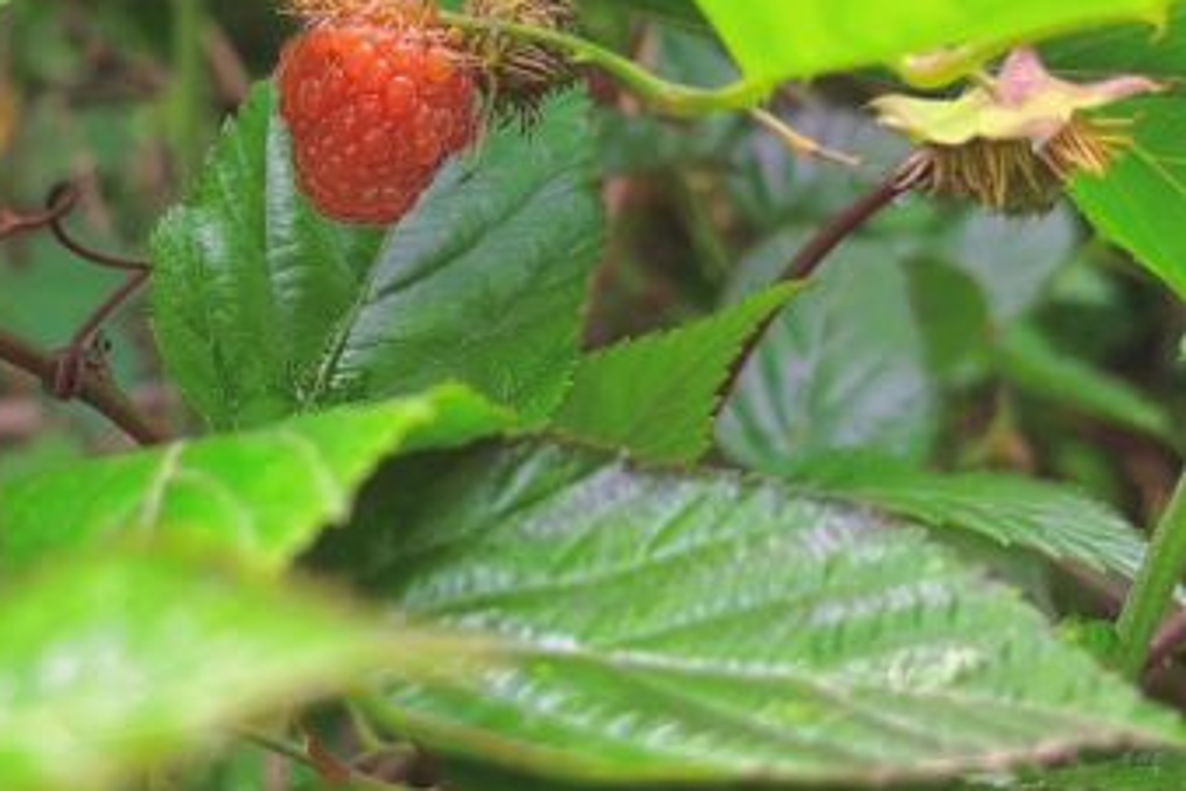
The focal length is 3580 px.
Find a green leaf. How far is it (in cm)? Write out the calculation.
Pixel: (711, 628)
Edges: (327, 558), (1180, 726)
Span in pixels = √((1180 − 327)² + (726 − 558)²) = 869 px
True span ≈ 5.8 cm
Distance from the camera = focal length × true span ÷ span in pixels = 3580 × 5.8 ÷ 869 = 23.9 cm
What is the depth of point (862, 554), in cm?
24.4
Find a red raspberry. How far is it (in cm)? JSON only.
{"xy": [372, 106], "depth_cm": 28.5}
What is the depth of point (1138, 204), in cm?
29.6
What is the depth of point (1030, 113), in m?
0.267
